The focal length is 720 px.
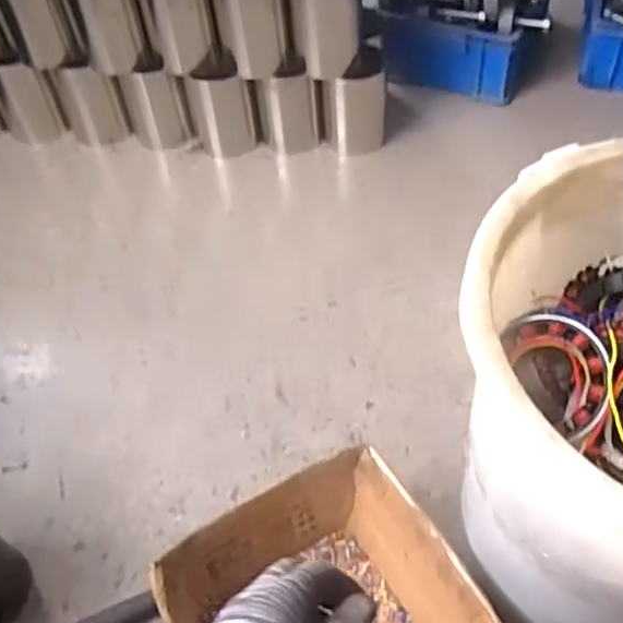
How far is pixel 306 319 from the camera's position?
1147 mm

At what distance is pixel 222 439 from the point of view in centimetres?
102.4

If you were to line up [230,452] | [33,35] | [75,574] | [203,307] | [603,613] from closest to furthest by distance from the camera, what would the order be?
[603,613] < [75,574] < [230,452] < [203,307] < [33,35]

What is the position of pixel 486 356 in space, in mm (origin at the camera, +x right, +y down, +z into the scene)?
(130, 34, 519)

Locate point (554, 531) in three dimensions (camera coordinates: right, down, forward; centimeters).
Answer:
(19.8, 17.9, 54.9)

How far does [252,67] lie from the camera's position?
4.313 ft

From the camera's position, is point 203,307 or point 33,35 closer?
point 203,307

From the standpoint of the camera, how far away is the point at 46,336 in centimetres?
116.4

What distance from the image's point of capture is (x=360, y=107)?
4.474 ft

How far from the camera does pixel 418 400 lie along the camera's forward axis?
1.026 meters

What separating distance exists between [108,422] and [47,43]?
677 millimetres

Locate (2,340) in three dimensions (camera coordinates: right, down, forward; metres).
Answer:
(-0.456, 0.051, 1.156)

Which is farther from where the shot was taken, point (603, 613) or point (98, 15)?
point (98, 15)

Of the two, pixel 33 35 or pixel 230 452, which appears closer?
pixel 230 452

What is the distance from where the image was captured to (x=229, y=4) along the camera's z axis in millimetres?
1232

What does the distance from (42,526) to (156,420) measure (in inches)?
7.88

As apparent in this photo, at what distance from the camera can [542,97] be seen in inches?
58.48

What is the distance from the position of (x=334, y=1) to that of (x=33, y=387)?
2.496 ft

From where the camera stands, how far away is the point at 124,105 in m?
1.399

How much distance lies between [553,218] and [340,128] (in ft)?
2.574

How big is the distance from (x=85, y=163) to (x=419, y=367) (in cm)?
82.7

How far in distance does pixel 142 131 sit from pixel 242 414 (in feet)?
2.138

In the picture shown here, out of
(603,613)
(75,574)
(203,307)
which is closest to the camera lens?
(603,613)
